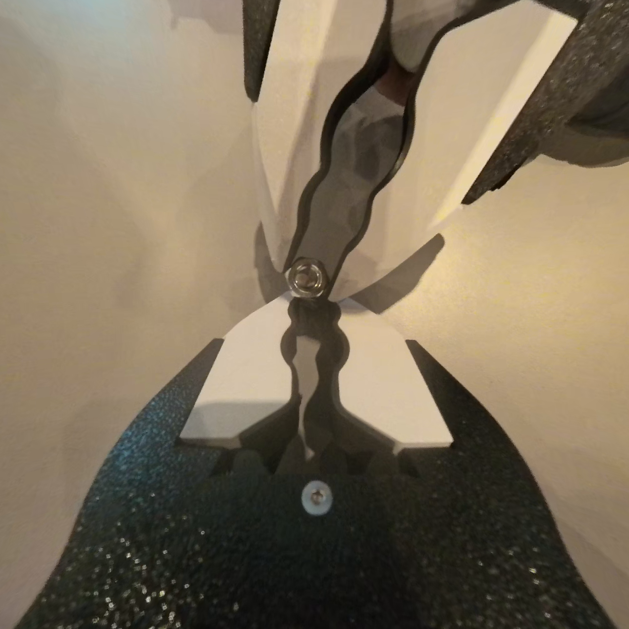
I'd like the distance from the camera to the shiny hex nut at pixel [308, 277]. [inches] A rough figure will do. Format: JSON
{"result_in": 4}
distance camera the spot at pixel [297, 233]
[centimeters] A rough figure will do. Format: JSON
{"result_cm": 10}
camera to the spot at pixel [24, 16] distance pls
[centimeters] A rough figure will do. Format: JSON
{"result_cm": 21}
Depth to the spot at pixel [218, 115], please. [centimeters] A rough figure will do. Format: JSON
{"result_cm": 18}
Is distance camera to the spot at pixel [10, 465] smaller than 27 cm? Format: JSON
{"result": true}
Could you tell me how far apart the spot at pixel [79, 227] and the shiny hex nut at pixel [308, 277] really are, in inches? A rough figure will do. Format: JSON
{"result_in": 7}
